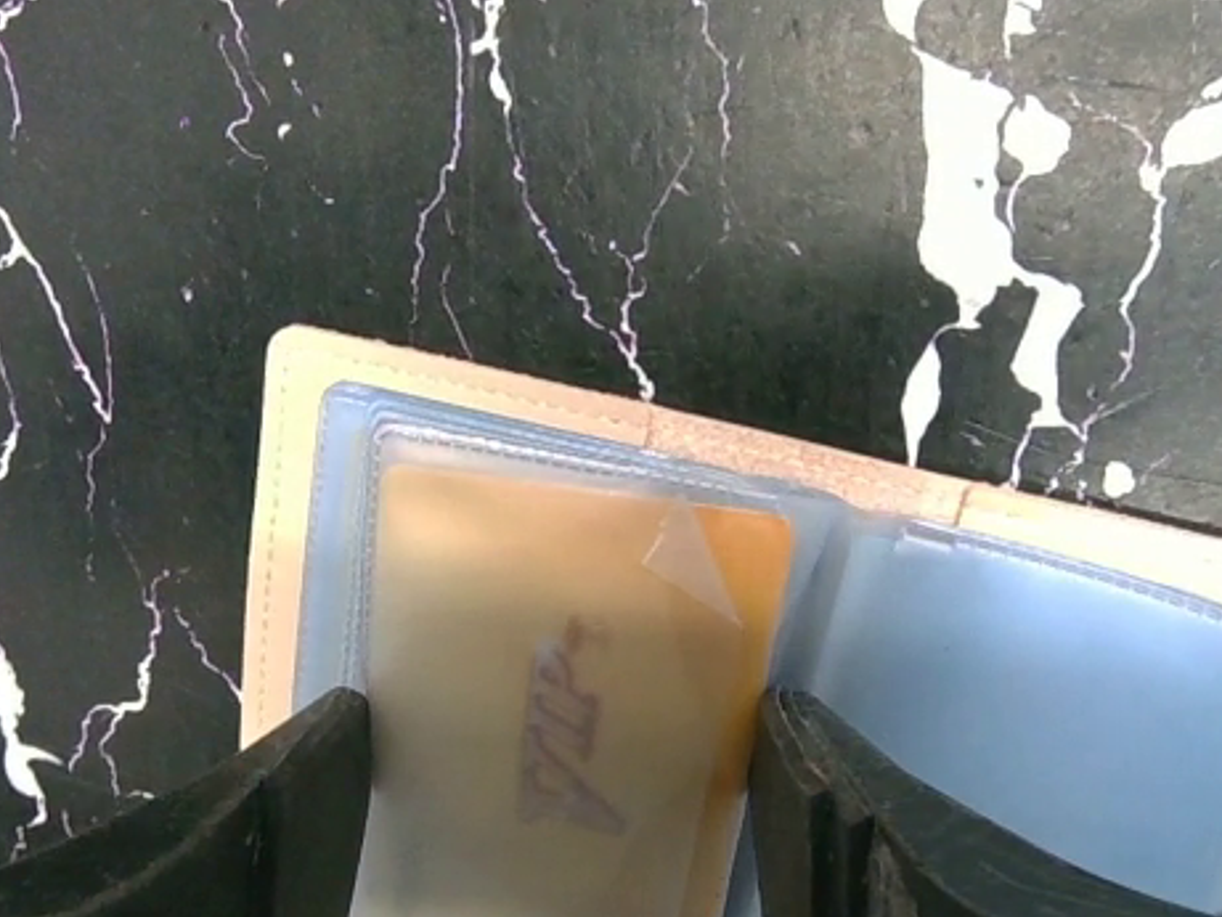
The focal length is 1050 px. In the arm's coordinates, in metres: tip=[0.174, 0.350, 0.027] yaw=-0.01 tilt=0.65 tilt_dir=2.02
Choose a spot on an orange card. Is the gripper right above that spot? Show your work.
Orange card: at (571, 746)
Where the gripper would land: (565, 710)
Error right in the image ≈ 0.001 m
Error up in the image ≈ -0.005 m
Image right, in the arm's axes = (cos(yaw), sin(yaw)) = (cos(-0.01), sin(-0.01)) = (1.000, -0.010)
Image up, in the arm's axes = (-sin(yaw), cos(yaw)) = (0.010, 1.000)
Move = error right × image right + error up × image up = 0.001 × (1.000, -0.010) + (-0.005) × (0.010, 1.000) = (0.001, -0.005) m
Target = tip + move = (0.174, 0.350) + (0.001, -0.005) = (0.175, 0.345) m
Length of the move = √(0.001² + (-0.005)²) = 0.005 m
Lined up (within 0.02 m)? 0.005 < 0.02, so yes
